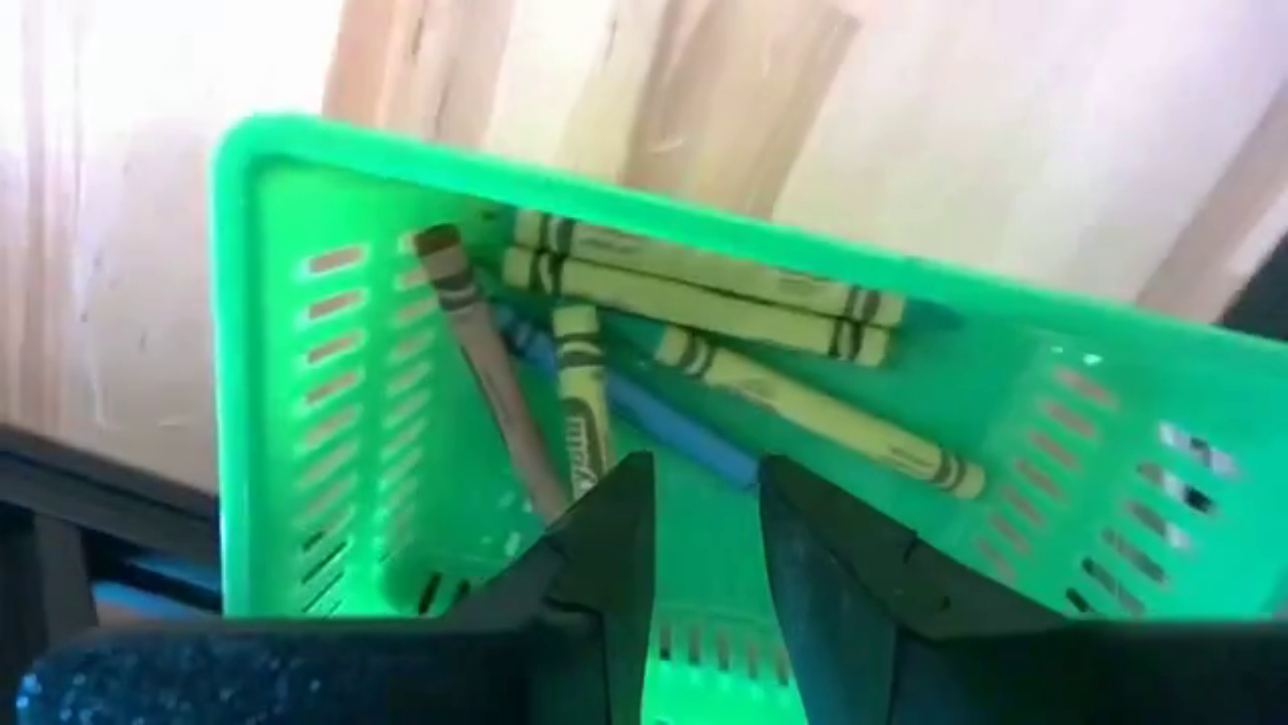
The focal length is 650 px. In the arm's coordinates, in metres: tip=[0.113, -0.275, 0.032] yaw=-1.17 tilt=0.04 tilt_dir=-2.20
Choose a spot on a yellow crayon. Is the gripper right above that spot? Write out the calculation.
Yellow crayon: pixel (757, 284)
Going straight down, the gripper lands at: (694, 400)
Gap right in the picture ≈ 0.011 m
Gap up in the picture ≈ 0.027 m
Picture right, in the arm's axes = (cos(yaw), sin(yaw)) = (cos(-1.17), sin(-1.17)) = (0.390, -0.921)
Picture up, in the arm's axes = (-sin(yaw), cos(yaw)) = (0.921, 0.390)
Move = gap right · picture right + gap up · picture up = 0.011 · (0.390, -0.921) + 0.027 · (0.921, 0.390) = (0.029, 0.000) m
Goal = tip + move = (0.113, -0.275) + (0.029, 0.000) = (0.142, -0.275) m
Length of the move = √(0.029² + 0.000²) = 0.029 m
Lined up (within 0.02 m)? 0.029 ≥ 0.02, so no
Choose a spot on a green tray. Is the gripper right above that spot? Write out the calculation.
Green tray: pixel (1111, 403)
Going straight down, the gripper lands at: (694, 400)
Gap right in the picture ≈ 0.075 m
Gap up in the picture ≈ 0.008 m
Picture right, in the arm's axes = (cos(yaw), sin(yaw)) = (cos(-1.17), sin(-1.17)) = (0.390, -0.921)
Picture up, in the arm's axes = (-sin(yaw), cos(yaw)) = (0.921, 0.390)
Move = gap right · picture right + gap up · picture up = 0.075 · (0.390, -0.921) + 0.008 · (0.921, 0.390) = (0.037, -0.066) m
Goal = tip + move = (0.113, -0.275) + (0.037, -0.066) = (0.150, -0.341) m
Length of the move = √(0.037² + (-0.066)²) = 0.076 m
Lined up (within 0.02 m)? 0.076 ≥ 0.02, so no
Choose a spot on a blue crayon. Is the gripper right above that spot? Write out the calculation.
Blue crayon: pixel (705, 446)
Going straight down, the gripper lands at: (694, 400)
Gap right in the picture ≈ 0.002 m
Gap up in the picture ≈ -0.008 m
Picture right, in the arm's axes = (cos(yaw), sin(yaw)) = (cos(-1.17), sin(-1.17)) = (0.390, -0.921)
Picture up, in the arm's axes = (-sin(yaw), cos(yaw)) = (0.921, 0.390)
Move = gap right · picture right + gap up · picture up = 0.002 · (0.390, -0.921) + (-0.008) · (0.921, 0.390) = (-0.007, -0.005) m
Goal = tip + move = (0.113, -0.275) + (-0.007, -0.005) = (0.106, -0.280) m
Length of the move = √((-0.007)² + (-0.005)²) = 0.009 m
Lined up (within 0.02 m)? 0.009 < 0.02, so yes
